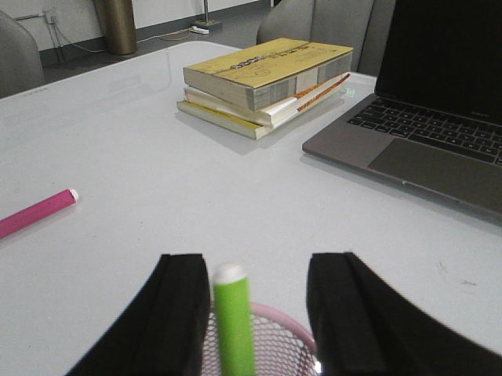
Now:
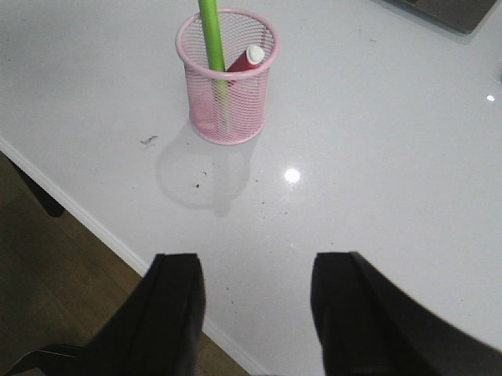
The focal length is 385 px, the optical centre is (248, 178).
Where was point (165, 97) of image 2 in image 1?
out of view
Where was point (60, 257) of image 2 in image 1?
out of view
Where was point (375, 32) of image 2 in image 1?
[466, 266]
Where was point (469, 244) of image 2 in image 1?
out of view
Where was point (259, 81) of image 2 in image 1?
out of view
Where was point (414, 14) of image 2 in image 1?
out of view
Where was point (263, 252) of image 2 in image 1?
out of view
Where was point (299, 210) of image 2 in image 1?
out of view
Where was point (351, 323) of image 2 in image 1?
on the gripper
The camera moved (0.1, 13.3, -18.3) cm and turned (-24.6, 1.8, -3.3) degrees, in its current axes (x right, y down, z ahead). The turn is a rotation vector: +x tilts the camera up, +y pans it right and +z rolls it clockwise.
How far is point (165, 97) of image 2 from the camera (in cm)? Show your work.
In image 1: out of view, so can't triangulate
Depth ≈ 43.4 cm
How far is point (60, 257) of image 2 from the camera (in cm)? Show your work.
In image 1: out of view, so can't triangulate
Depth ≈ 115.3 cm
